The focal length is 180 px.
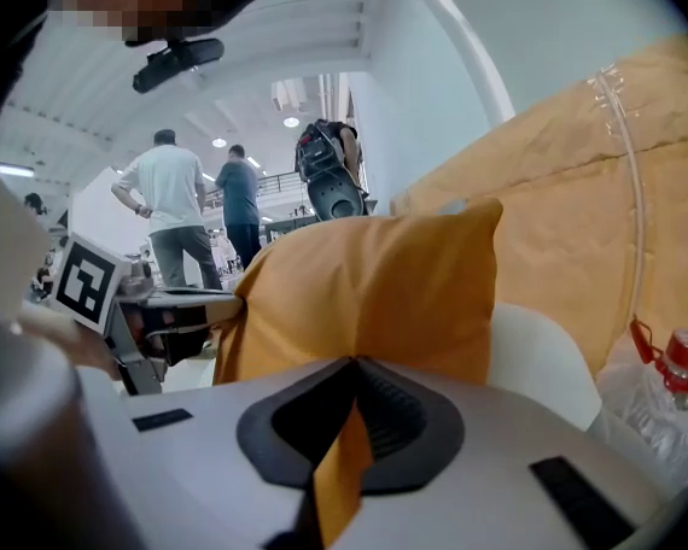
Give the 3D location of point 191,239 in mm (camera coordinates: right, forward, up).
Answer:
(-1106, 1088, 242)

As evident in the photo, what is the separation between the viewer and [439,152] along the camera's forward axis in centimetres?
79.4

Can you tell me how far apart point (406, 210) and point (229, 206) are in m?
1.759

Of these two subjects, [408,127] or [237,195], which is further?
[237,195]

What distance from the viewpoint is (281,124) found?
193.84 inches

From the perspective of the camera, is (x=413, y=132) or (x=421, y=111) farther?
(x=413, y=132)

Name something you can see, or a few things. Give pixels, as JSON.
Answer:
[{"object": "cushion", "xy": [375, 288]}]

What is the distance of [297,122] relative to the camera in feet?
16.240

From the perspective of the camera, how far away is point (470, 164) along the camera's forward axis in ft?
1.875

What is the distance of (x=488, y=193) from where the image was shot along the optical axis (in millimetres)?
526

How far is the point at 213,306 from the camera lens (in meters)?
0.156

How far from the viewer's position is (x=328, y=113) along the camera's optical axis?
4549 millimetres

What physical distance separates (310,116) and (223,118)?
2.846 m

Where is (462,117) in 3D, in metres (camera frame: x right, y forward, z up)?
(0.525, 0.546, 0.701)

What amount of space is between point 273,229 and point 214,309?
2217 millimetres

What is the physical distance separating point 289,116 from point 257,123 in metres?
1.088

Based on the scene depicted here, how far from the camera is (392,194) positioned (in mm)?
1651

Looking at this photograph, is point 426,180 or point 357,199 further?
point 357,199
